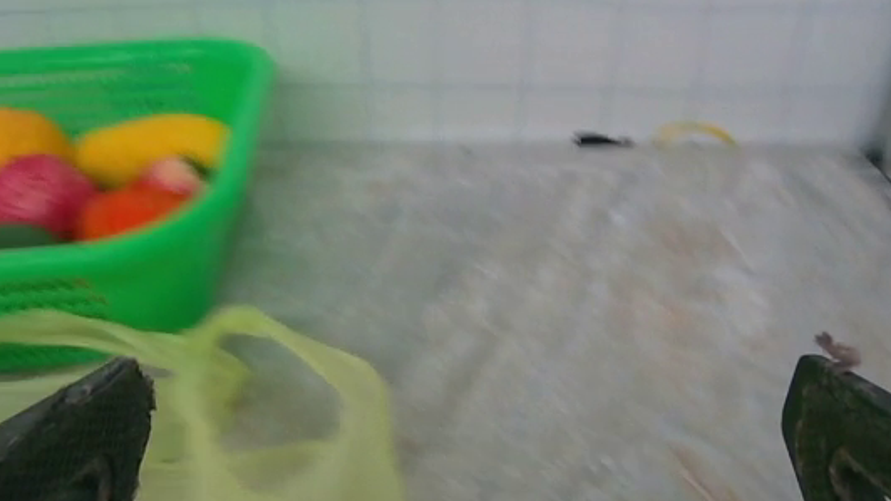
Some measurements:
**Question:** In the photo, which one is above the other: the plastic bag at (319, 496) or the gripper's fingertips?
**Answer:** The gripper's fingertips.

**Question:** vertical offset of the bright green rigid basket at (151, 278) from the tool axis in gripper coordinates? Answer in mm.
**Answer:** 115 millimetres down.

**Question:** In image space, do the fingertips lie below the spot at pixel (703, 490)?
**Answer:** No.

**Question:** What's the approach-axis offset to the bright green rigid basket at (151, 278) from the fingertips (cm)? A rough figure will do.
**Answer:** 18 centimetres.

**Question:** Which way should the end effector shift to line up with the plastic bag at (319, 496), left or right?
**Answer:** Left.

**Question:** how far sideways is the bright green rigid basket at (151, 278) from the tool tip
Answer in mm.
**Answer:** 147 millimetres to the left.

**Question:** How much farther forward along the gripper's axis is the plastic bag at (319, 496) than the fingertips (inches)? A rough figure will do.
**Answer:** 3 inches.

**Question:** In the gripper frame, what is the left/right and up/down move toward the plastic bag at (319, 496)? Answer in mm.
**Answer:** 49 millimetres to the left, 128 millimetres down.

